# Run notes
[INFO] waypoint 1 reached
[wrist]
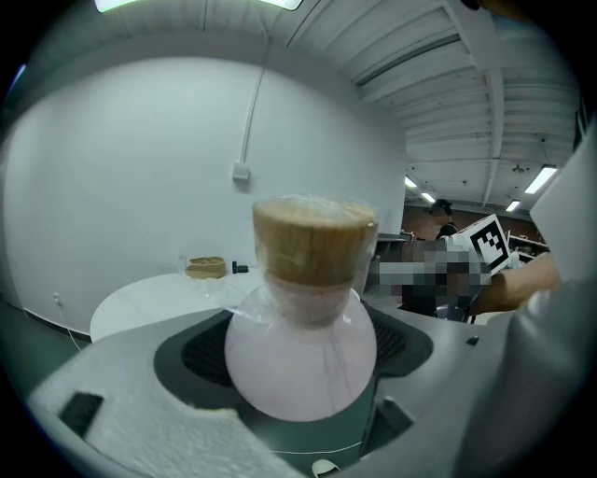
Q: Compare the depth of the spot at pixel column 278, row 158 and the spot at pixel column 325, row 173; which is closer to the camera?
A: The spot at pixel column 278, row 158
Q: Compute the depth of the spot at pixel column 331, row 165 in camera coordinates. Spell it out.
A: One thousand twenty-five millimetres
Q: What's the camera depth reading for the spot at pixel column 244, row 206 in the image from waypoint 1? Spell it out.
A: Seven hundred ninety-seven millimetres
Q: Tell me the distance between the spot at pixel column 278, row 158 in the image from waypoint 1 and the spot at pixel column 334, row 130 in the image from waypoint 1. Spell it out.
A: Five hundred eighty-three millimetres
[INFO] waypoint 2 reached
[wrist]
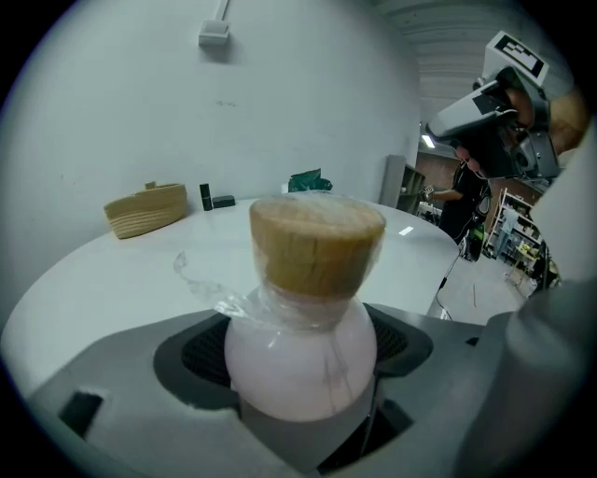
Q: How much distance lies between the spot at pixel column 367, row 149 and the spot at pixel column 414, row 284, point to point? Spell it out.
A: Eight hundred eighty-three millimetres
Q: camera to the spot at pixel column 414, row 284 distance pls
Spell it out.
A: One hundred forty-four millimetres
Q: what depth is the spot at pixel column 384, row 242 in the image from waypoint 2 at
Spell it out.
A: Two hundred thirty-seven millimetres
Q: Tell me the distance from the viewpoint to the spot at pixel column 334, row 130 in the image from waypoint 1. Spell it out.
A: Nine hundred seventy-five millimetres
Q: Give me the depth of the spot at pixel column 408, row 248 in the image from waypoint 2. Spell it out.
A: Two hundred nineteen millimetres
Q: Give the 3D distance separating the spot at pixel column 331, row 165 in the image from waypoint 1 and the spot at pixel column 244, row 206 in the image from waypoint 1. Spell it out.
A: Seven hundred thirty-seven millimetres
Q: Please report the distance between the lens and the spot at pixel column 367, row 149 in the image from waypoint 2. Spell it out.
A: Seven hundred twenty-six millimetres
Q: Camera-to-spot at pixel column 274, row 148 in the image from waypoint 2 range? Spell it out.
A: Four hundred fifty-four millimetres
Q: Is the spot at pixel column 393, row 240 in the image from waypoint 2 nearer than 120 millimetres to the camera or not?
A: No
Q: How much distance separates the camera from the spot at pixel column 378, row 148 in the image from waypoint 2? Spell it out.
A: Seven hundred eighty-two millimetres
